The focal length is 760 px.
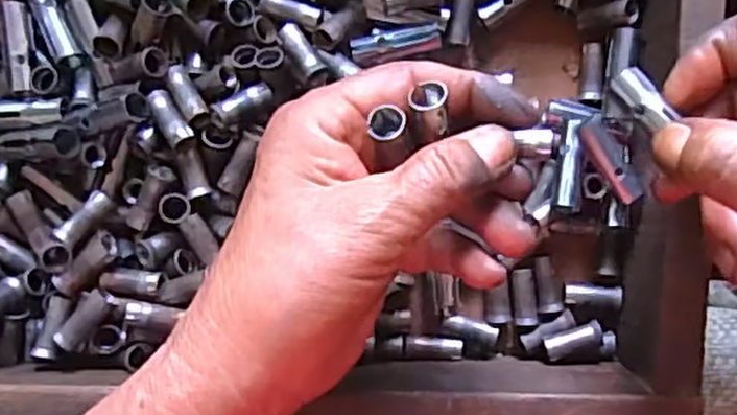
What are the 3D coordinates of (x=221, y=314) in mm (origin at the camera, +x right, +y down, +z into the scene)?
(-42, 31, 222)

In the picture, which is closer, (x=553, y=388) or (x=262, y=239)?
(x=262, y=239)

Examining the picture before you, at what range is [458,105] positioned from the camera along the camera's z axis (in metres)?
0.247

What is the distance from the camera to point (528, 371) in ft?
1.028

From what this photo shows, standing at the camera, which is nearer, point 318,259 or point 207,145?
point 318,259

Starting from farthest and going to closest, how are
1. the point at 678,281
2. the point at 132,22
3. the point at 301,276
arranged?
the point at 132,22, the point at 678,281, the point at 301,276

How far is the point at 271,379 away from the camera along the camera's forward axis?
0.225 meters

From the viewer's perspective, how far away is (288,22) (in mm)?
306

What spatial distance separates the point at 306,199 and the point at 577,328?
5.98 inches

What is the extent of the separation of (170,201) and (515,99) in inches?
5.57

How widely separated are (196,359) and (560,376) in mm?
156

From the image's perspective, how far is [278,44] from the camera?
307mm

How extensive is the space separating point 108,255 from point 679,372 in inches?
8.86

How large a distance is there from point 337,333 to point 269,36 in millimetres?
140

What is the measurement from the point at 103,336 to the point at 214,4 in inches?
5.45

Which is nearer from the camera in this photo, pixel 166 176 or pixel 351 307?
pixel 351 307

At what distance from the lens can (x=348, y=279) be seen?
0.217 meters

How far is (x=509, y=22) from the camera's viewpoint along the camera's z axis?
0.323m

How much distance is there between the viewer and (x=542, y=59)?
1.069 feet

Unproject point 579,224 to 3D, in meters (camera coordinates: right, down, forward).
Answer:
(0.091, 0.007, 0.320)

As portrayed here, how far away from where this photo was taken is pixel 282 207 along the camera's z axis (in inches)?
8.90

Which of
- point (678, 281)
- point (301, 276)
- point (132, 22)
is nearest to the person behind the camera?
point (301, 276)

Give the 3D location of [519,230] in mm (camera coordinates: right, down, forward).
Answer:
(48, 7, 237)
